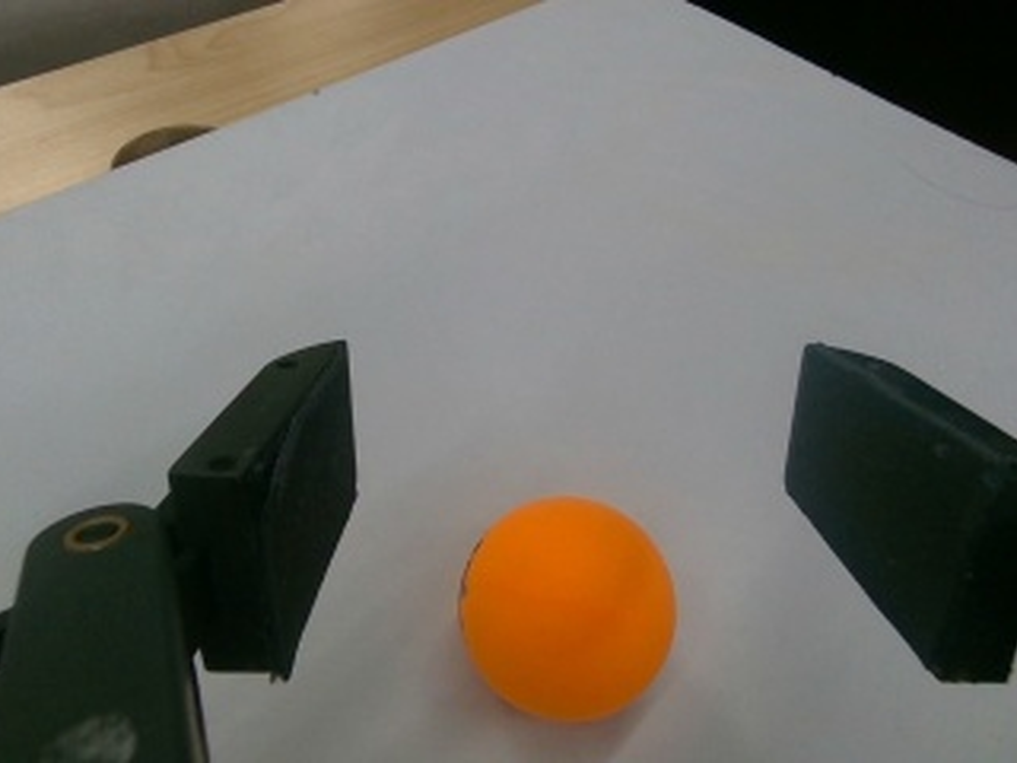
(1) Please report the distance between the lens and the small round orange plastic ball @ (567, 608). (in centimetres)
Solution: Close to 11.6 centimetres.
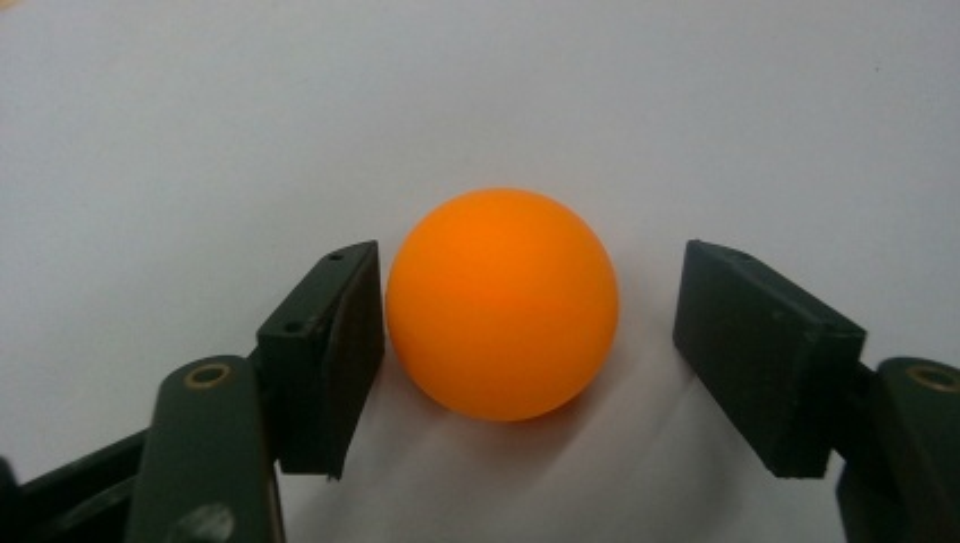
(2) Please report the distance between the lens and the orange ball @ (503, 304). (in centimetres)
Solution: Close to 7.2 centimetres.
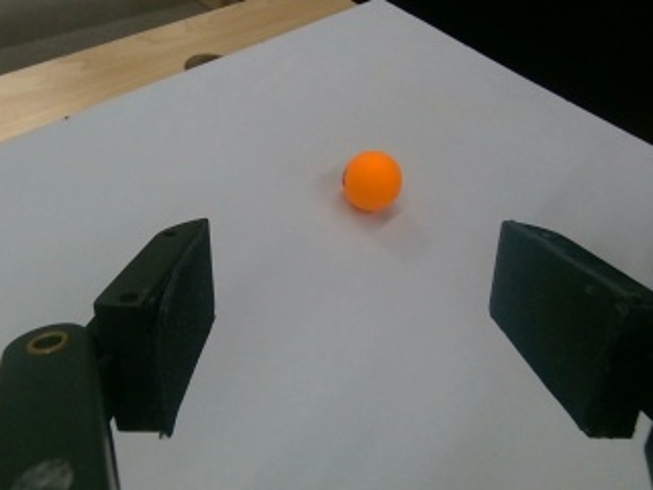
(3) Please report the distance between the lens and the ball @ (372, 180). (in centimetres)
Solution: Close to 28.8 centimetres.
